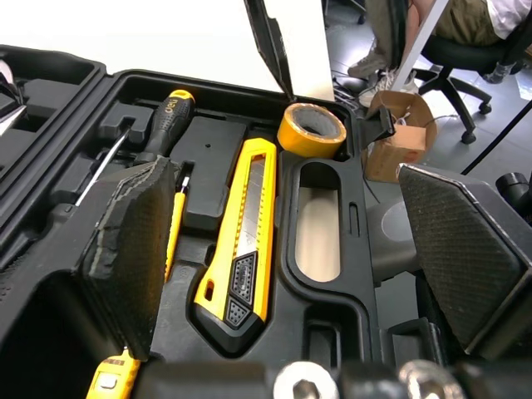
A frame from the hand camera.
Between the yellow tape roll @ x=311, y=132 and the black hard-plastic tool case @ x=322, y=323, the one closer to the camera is the black hard-plastic tool case.
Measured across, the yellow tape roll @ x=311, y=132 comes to 44 mm.
